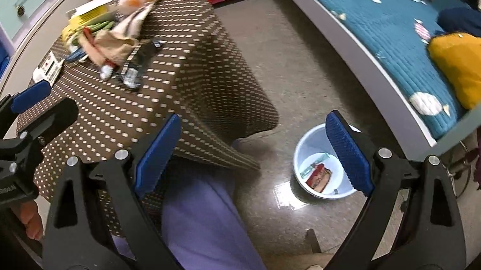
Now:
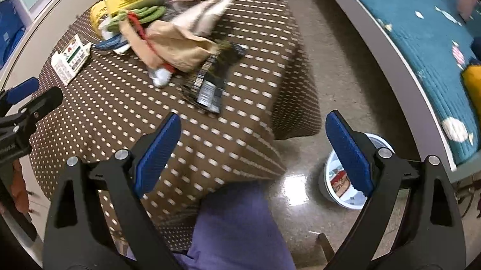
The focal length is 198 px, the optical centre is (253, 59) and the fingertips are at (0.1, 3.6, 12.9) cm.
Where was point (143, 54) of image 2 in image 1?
[93, 56]
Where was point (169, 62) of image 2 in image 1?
[109, 59]
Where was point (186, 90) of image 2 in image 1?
[117, 76]
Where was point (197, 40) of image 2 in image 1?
[123, 39]
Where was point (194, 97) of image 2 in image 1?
[121, 80]
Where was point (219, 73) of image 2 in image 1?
[142, 63]
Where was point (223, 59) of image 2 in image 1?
[145, 52]
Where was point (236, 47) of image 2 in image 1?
[155, 42]
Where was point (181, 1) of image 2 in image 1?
[125, 15]
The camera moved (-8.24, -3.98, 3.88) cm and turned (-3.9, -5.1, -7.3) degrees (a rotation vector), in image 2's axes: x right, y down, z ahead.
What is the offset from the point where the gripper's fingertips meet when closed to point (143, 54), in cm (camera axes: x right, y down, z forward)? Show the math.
In image 1: (93, 56)
Lens distortion: too large to triangulate
Estimated depth ≈ 17.6 cm
Right of the camera ≈ -11.0 cm
Down from the camera ≈ -0.6 cm
From the fingertips = (right, down, depth) - fingertips = (-11.0, -0.6, 17.6) - (0.1, 3.6, 12.9) = (-11.1, -4.2, 4.7) cm
Between the fingers? no
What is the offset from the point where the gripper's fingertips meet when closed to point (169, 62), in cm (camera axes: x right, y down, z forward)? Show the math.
In image 1: (109, 59)
Lens distortion: too large to triangulate
Estimated depth ≈ 18.2 cm
Right of the camera ≈ -8.4 cm
Down from the camera ≈ 0.2 cm
From the fingertips = (right, down, depth) - fingertips = (-8.4, 0.2, 18.2) - (0.1, 3.6, 12.9) = (-8.5, -3.4, 5.3) cm
Between the fingers? no
